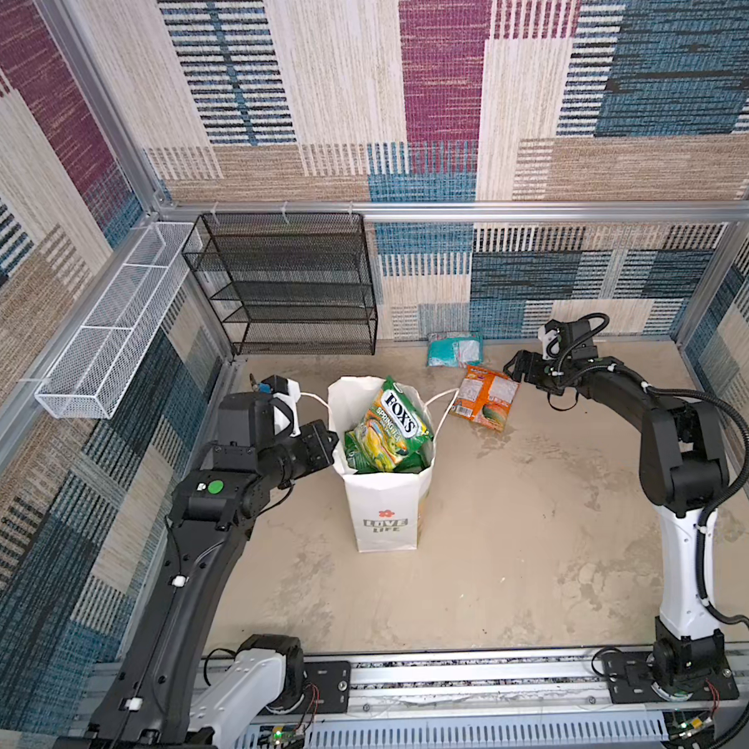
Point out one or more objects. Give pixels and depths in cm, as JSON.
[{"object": "teal tissue pack", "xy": [441, 351], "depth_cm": 118.8}, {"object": "aluminium base rail", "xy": [474, 688], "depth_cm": 75.6}, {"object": "black wire shelf rack", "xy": [278, 283], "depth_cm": 112.5}]
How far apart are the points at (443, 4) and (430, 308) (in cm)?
61.4
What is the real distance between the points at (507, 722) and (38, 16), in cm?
125.6
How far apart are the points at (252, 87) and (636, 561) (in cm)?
107.5
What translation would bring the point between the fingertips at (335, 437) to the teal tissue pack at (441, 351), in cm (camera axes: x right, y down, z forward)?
17.2, -17.0, 43.6
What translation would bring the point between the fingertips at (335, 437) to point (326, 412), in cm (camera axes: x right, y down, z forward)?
-1.8, -3.8, 1.3
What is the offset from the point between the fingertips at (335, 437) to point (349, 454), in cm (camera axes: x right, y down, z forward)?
0.2, 4.1, 10.3
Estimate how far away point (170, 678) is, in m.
0.396
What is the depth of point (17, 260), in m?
0.644
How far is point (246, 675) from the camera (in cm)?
57.6
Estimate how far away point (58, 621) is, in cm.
70.0
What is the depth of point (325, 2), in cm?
71.1
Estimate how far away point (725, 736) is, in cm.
70.3
